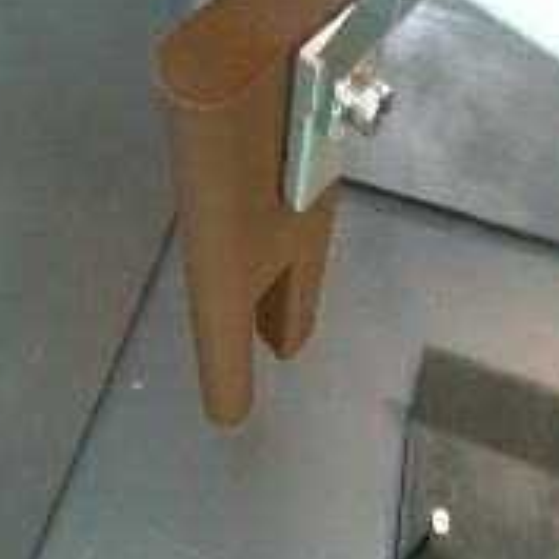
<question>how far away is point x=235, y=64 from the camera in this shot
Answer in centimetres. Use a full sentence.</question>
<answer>Seen from the camera, point x=235, y=64 lies at a depth of 11.8 centimetres.</answer>
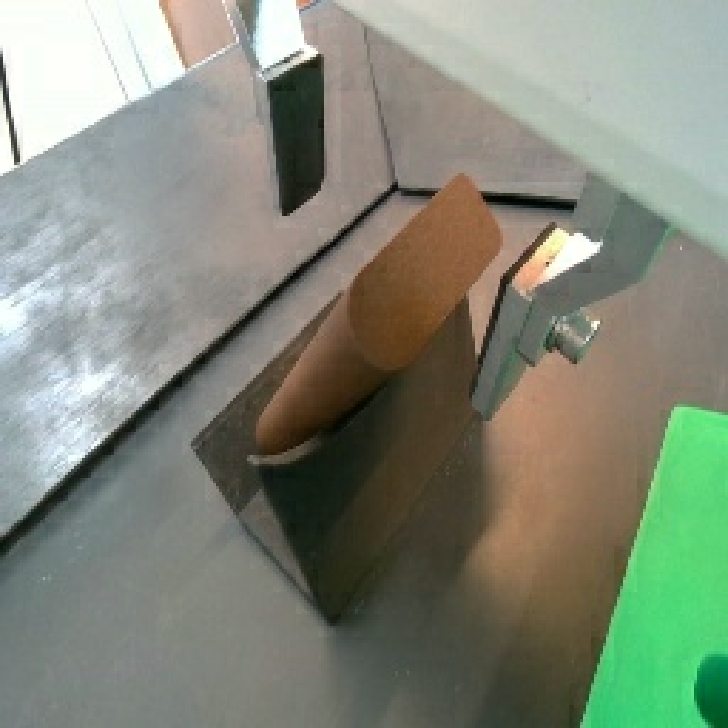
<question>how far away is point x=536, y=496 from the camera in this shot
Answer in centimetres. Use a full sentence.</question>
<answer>Seen from the camera, point x=536, y=496 lies at a depth of 19.9 centimetres.</answer>
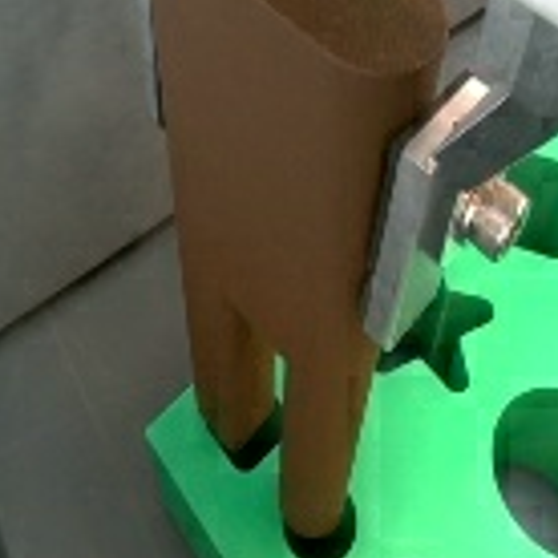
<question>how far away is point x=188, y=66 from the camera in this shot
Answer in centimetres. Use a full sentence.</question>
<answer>Seen from the camera, point x=188, y=66 lies at a depth of 14.2 centimetres.</answer>
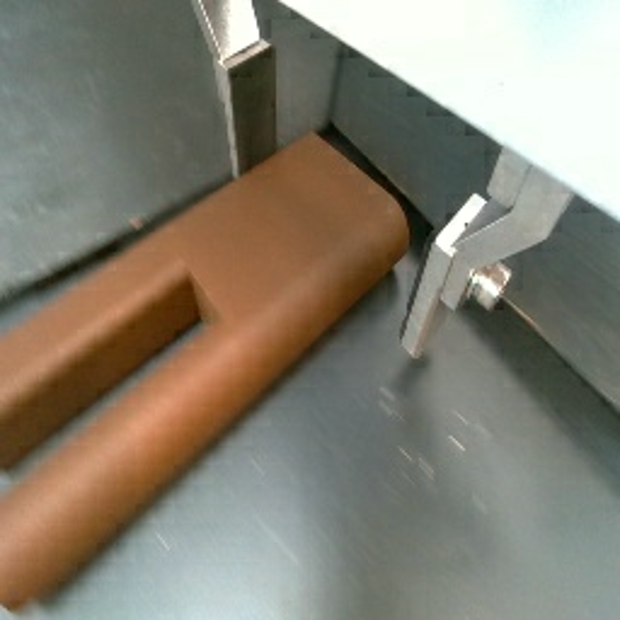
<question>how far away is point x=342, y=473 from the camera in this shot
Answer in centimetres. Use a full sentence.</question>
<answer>Seen from the camera, point x=342, y=473 lies at a depth of 12.0 centimetres.</answer>
